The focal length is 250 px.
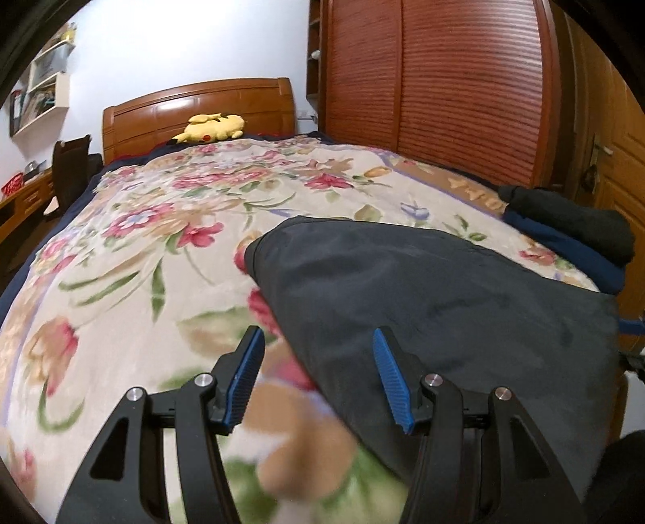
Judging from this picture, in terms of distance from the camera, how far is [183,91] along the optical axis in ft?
3.943

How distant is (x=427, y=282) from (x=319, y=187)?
0.512 metres

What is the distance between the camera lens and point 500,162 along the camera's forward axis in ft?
2.026

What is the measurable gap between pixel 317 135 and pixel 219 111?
0.727 metres

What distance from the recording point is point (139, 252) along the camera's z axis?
1.206ft

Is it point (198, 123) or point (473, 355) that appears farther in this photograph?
point (198, 123)

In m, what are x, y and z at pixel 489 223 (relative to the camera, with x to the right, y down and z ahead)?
(0.383, -0.101, 0.462)

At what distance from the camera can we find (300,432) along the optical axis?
0.507 ft

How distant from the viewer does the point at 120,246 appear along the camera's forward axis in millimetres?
383

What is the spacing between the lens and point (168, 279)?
1.020ft

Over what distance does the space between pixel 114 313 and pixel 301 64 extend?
2.133 meters

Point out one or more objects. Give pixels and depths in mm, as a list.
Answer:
- floral blanket (161, 226): 452 mm

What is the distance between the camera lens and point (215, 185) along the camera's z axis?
70.2 cm

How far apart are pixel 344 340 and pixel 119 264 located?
0.417 meters

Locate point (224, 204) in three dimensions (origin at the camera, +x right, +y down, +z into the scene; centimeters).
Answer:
(-22.8, -15.1, 54.4)

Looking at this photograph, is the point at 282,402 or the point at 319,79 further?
the point at 319,79

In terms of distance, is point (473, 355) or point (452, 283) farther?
point (452, 283)

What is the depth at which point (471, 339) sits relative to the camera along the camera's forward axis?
133 millimetres
